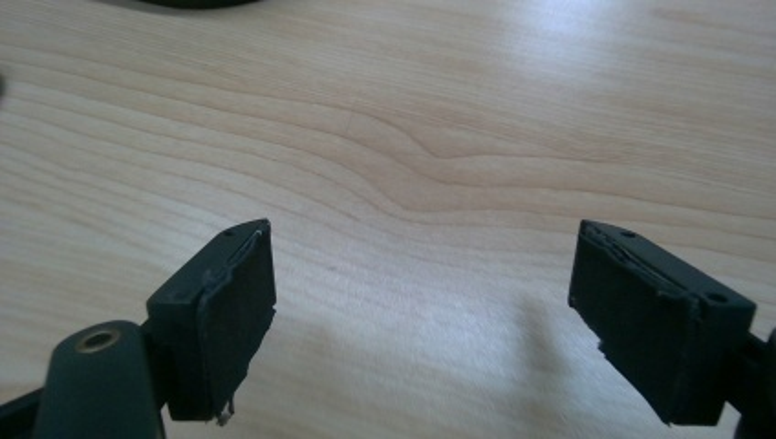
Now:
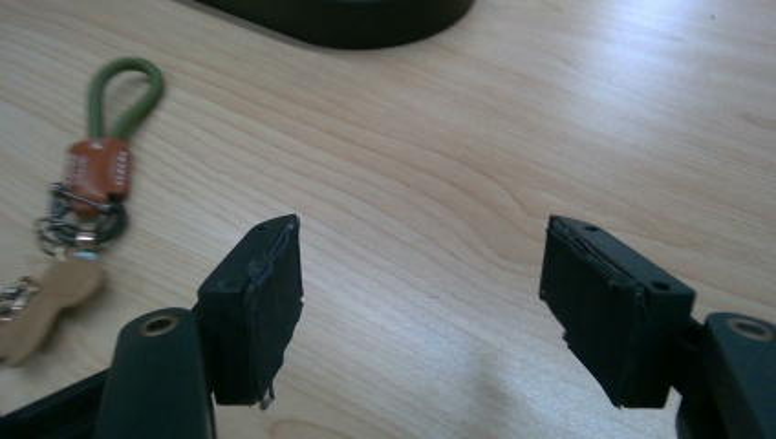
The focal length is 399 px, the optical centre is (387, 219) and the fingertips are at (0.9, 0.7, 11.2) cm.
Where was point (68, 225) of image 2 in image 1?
out of view
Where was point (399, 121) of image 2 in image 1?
[282, 78]
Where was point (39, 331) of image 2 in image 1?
out of view
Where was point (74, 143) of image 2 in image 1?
out of view
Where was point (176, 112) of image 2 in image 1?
[20, 110]
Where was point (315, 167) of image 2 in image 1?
[188, 145]
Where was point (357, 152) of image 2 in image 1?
[236, 121]
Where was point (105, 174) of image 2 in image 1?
out of view
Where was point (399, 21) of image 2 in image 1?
out of view
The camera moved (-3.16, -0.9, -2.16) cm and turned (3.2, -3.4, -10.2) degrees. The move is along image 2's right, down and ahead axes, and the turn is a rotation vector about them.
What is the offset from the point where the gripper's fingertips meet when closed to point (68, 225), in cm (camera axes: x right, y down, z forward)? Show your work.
Same point in image 1: out of view, so can't triangulate
Depth ≈ 16.5 cm
Right of the camera = (x − centre x) × depth / focal length = (68 − 387) × 16.5 / 399 = -13.2 cm
Down from the camera = (y − centre y) × depth / focal length = (225 − 219) × 16.5 / 399 = 0.2 cm
From the fingertips = (right, down, depth) − fingertips = (-13.2, 0.2, 16.5) − (0.9, 0.7, 11.2) = (-14.1, -0.5, 5.3) cm
Between the fingers? no
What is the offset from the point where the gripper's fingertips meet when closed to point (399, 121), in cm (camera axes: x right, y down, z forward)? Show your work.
Same point in image 1: (282, 78)
Lens distortion: small
Without the rotation = (282, 78) rotated by (-3.2, 3.4, 10.2) degrees = (332, 90)
Shift in x = 332 − 399 = -67 px
Pixels from centre = 332 − 387 = -55 px
Depth = (focal length × move right − pixels from centre × move ahead) / shift = (399 × (-3.16) − (-55) × (-2.16)) / (-67) = (-1260.84 − 118.8) / (-67) = -1379.64 / (-67) = 20.6 cm
Right of the camera = (x − centre x) × depth / focal length = (399 − 387) × 20.6 / 399 = 0.6 cm
Down from the camera = (y − centre y) × depth / focal length = (121 − 219) × 20.6 / 399 = -5.1 cm
From the fingertips = (right, down, depth) − fingertips = (0.6, -5.1, 20.6) − (0.9, 0.7, 11.2) = (-0.3, -5.8, 9.4) cm
Between the fingers? no
